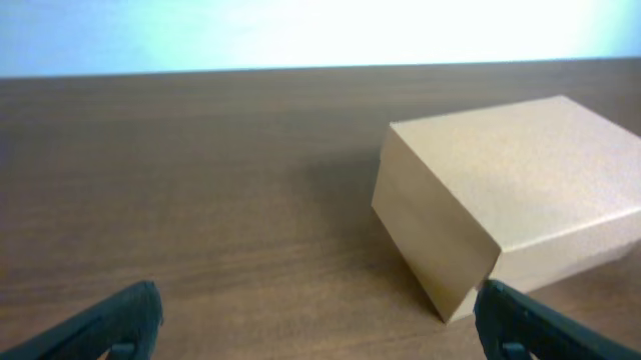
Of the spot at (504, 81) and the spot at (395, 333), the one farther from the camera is the spot at (504, 81).
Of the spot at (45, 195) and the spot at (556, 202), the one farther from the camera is the spot at (45, 195).
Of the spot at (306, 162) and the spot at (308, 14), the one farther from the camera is the spot at (308, 14).
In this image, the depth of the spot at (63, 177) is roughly 0.35 m.
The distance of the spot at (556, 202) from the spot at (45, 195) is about 0.45 m.
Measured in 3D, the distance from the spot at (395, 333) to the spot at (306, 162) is 0.21 m.
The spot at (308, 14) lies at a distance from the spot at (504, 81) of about 0.37 m.
